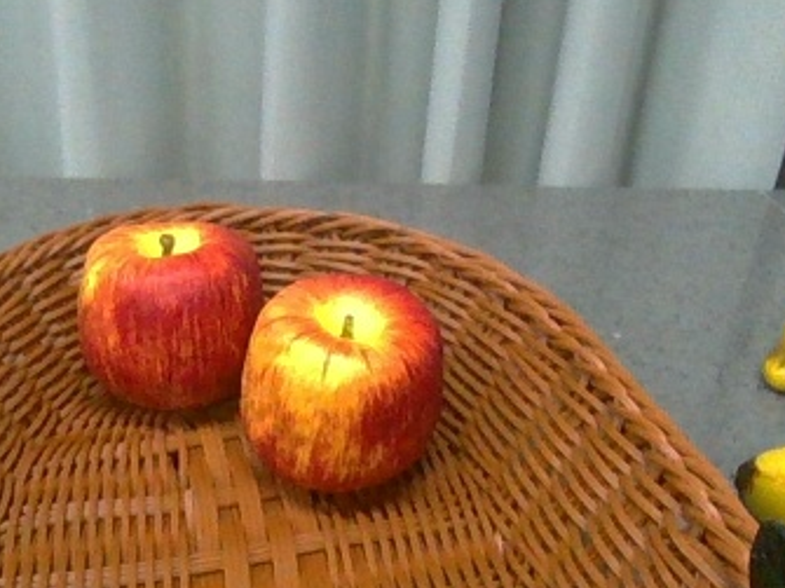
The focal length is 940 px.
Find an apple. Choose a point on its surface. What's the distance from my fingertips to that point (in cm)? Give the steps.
Where the fingertips would meet: pixel (339, 539), depth ≈ 10.2 cm
Apple: pixel (343, 375), depth ≈ 28.8 cm
Ahead = object depth − fingertip depth = 28.8 − 10.2 = 18.6 cm
Right of the fingertips ≈ 1.7 cm
Down from the fingertips ≈ -1.1 cm
Total distance = √(ahead² + right² + down²) = √(18.6² + 1.7² + (-1.1)²) = 18.7 cm
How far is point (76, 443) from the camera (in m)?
0.350
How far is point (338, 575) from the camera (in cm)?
29.2
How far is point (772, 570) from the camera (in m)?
0.091
